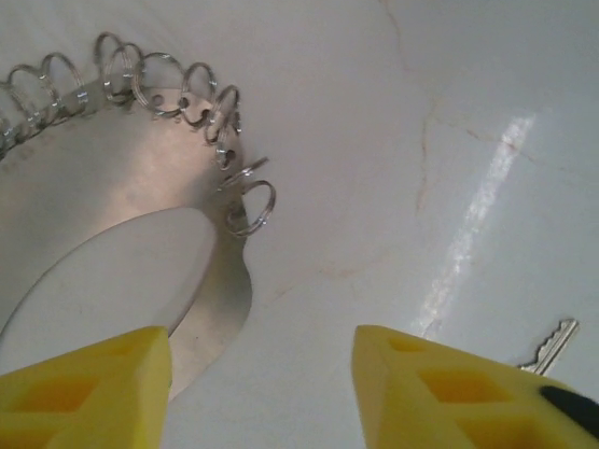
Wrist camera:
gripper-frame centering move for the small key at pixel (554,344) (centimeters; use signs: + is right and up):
[11.9, -5.8]
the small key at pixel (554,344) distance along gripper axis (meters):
0.058
